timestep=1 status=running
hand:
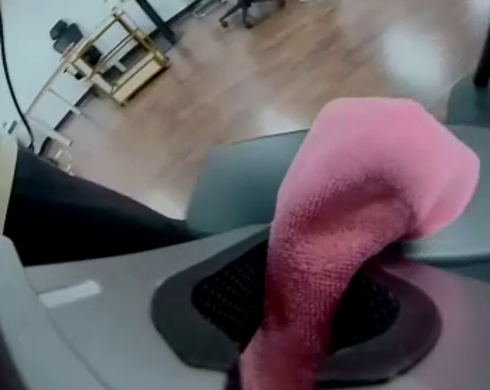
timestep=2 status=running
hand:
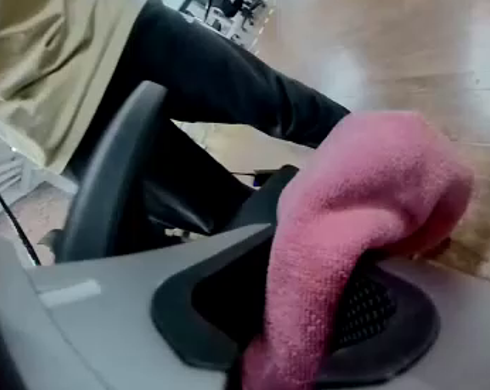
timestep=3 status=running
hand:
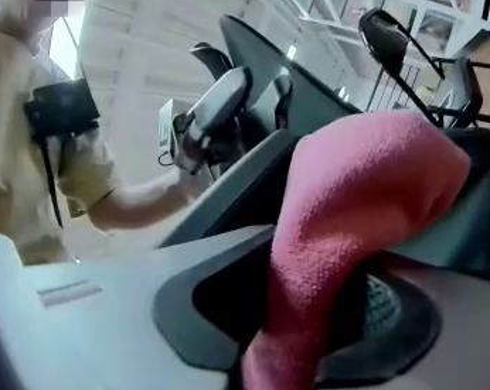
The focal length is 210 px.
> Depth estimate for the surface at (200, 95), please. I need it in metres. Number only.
2.9
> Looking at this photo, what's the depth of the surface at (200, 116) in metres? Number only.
0.2
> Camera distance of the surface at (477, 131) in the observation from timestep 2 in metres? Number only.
0.3
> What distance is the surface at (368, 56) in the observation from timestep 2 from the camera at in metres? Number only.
0.7
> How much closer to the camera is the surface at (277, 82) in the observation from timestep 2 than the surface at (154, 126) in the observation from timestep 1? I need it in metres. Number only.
1.2
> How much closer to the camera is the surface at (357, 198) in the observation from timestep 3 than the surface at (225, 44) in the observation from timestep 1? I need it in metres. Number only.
1.4
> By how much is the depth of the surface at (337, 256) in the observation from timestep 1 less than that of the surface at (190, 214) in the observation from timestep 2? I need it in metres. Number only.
0.4
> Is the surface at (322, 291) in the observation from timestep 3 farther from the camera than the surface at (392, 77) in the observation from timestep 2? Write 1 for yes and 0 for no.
0
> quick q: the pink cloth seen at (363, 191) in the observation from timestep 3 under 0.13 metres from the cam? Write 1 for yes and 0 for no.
1
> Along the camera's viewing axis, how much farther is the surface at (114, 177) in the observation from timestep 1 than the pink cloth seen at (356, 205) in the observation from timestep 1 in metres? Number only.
1.5
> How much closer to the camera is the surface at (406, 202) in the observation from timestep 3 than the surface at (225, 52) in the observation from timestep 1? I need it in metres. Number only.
1.4
